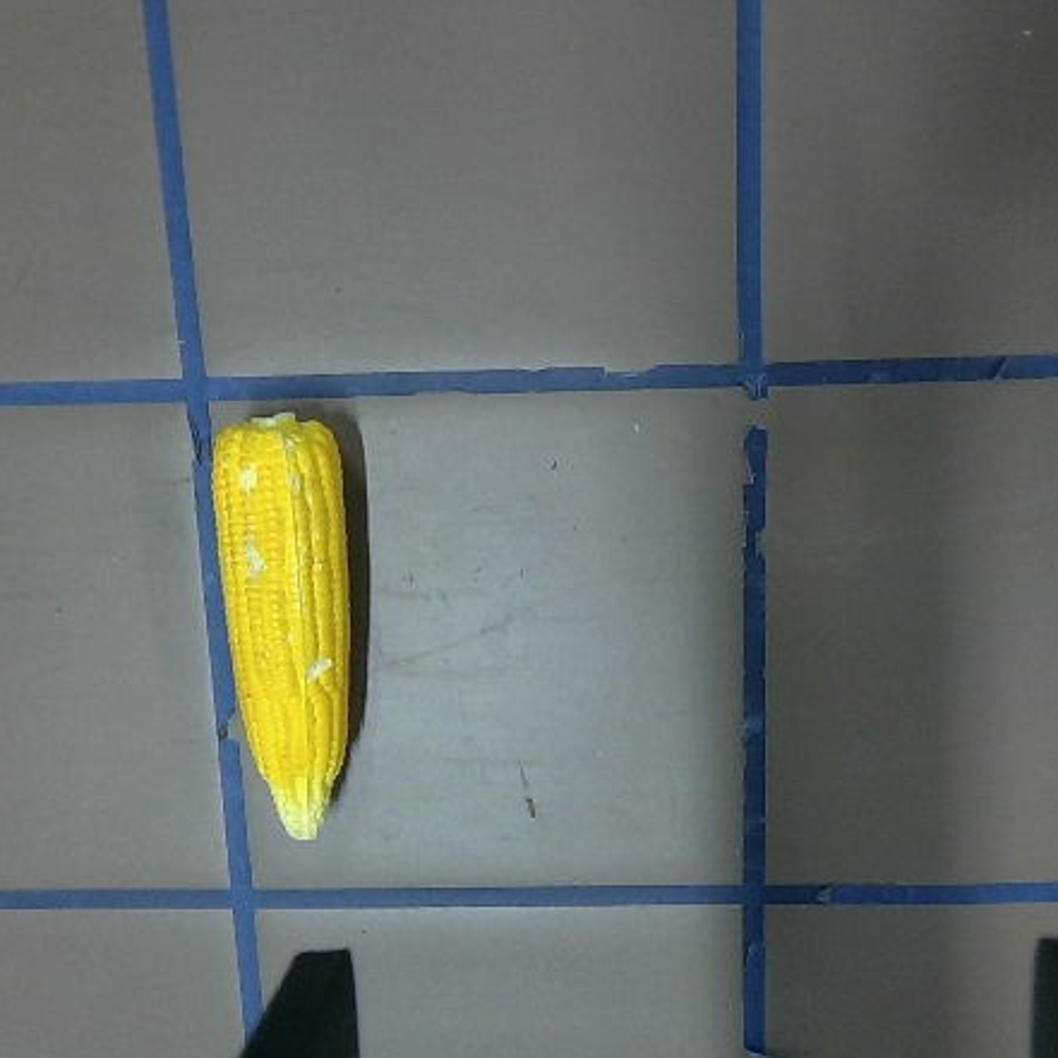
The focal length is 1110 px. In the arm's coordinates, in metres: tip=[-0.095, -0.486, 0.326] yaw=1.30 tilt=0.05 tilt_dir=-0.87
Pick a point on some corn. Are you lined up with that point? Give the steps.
Corn: at (281, 521)
Where the gripper would land: (653, 586)
Error right in the image ≈ -0.148 m
Error up in the image ≈ 0.038 m
Image right, in the arm's axes = (cos(yaw), sin(yaw)) = (cos(1.30), sin(1.30)) = (0.267, 0.964)
Image up, in the arm's axes = (-sin(yaw), cos(yaw)) = (-0.964, 0.267)
Move = error right × image right + error up × image up = -0.148 × (0.267, 0.964) + 0.038 × (-0.964, 0.267) = (-0.076, -0.133) m
Target = tip + move = (-0.095, -0.486) + (-0.076, -0.133) = (-0.171, -0.619) m
Distance to move = √((-0.076)² + (-0.133)²) = 0.153 m
Lined up (within 0.02 m)? 0.153 ≥ 0.02, so no
